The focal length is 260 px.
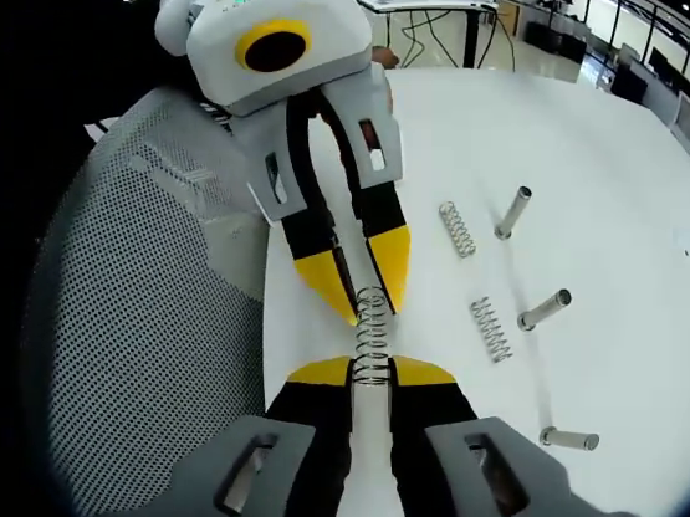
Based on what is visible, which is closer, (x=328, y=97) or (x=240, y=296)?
(x=328, y=97)

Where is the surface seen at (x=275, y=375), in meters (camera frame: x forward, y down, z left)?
(0.184, 0.091, 0.054)

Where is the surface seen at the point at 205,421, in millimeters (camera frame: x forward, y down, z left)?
(152, 126, 108)

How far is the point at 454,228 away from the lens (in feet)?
0.71

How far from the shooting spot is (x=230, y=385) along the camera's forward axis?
0.18 m

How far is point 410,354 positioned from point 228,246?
18.3 cm

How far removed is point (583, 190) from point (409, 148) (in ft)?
0.76

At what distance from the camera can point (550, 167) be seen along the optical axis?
0.24 metres

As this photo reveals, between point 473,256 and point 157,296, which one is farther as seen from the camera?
point 473,256

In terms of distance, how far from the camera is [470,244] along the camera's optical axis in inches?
8.14

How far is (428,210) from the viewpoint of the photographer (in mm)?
234

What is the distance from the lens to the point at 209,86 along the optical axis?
0.248 ft

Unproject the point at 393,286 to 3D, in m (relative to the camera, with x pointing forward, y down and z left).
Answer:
(0.132, 0.014, -0.025)

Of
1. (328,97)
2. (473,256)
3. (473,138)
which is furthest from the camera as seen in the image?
(473,138)

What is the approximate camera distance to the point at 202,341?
178 mm

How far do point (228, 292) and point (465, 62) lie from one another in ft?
2.78

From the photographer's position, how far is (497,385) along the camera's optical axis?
0.15 m

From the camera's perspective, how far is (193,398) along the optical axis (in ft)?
0.50

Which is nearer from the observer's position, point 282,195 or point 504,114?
point 282,195

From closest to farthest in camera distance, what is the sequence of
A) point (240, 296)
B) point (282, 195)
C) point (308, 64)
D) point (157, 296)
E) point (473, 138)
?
point (308, 64), point (282, 195), point (157, 296), point (240, 296), point (473, 138)

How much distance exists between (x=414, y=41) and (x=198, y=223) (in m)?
1.66

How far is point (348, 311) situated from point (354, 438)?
3.92 inches

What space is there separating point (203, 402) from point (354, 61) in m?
0.23
